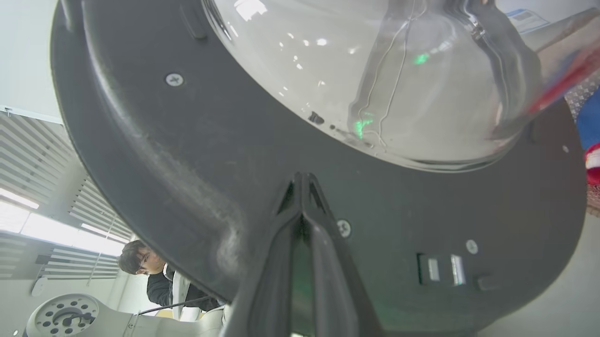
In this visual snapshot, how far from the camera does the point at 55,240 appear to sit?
7.782ft

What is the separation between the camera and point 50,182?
2.206 meters

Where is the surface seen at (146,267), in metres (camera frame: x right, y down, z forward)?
(-0.878, 0.597, 1.316)

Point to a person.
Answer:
(155, 276)

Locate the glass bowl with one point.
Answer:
(375, 70)

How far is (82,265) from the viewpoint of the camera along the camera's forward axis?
2778 mm

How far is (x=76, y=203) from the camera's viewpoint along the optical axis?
2559 mm

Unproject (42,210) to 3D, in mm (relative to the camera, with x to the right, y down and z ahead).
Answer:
(-2554, 457, 2187)

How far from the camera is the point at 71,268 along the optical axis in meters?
2.612

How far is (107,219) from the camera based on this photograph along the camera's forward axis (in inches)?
120.03

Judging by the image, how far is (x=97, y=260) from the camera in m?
2.987

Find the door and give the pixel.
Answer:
(187, 154)

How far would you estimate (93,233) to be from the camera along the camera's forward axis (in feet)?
9.400
